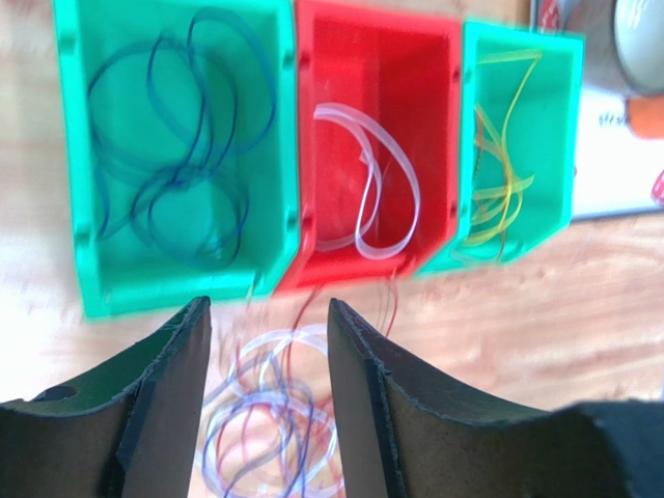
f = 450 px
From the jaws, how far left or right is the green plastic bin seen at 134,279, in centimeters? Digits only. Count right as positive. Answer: -8.5
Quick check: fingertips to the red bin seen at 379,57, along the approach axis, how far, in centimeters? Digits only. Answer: 23.9
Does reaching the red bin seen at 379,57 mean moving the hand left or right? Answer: right
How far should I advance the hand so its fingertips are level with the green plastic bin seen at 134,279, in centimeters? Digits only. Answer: 8.2
